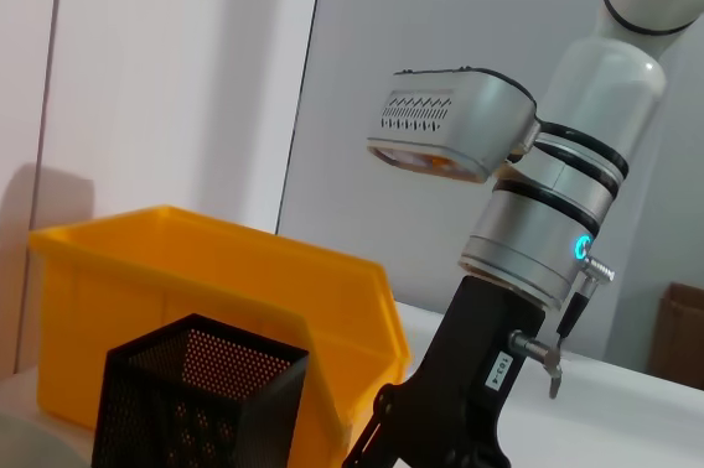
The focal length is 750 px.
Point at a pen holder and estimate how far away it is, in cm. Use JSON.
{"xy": [195, 410], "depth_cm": 33.6}
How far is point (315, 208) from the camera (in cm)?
91.4
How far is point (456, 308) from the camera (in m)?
0.382
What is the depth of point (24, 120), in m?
0.481
